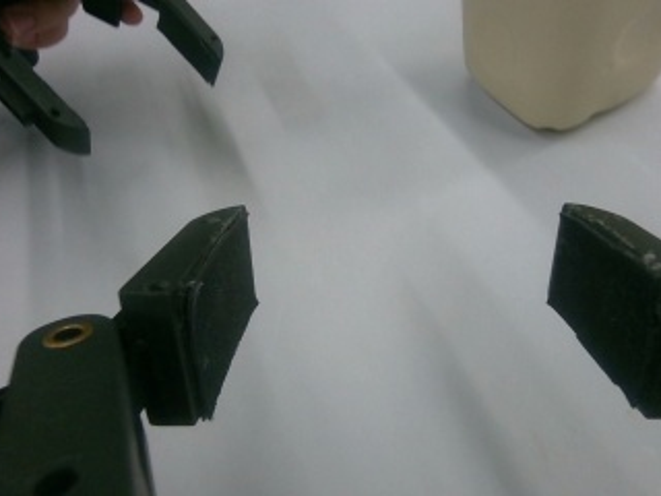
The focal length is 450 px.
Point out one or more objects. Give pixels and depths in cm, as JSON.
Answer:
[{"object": "cup", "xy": [564, 56], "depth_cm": 17.6}]

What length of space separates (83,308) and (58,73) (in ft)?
0.773

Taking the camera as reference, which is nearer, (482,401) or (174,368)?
(174,368)

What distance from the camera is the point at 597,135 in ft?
0.689

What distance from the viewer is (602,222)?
84 millimetres

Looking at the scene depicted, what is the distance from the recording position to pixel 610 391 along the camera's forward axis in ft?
0.484

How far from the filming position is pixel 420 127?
0.243 meters

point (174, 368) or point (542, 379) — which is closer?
point (174, 368)

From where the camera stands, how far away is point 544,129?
0.723ft

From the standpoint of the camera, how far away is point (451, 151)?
0.227 metres

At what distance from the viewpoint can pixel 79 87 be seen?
34.8 centimetres

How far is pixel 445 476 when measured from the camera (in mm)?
147

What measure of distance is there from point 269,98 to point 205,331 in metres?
0.238

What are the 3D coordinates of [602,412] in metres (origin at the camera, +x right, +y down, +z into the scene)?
(0.093, 0.056, 0.145)

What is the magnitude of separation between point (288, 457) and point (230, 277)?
4.04 inches

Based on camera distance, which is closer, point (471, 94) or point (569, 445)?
point (569, 445)

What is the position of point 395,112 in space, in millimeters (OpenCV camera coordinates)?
(38, -77, 254)

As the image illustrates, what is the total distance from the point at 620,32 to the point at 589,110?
3.9cm
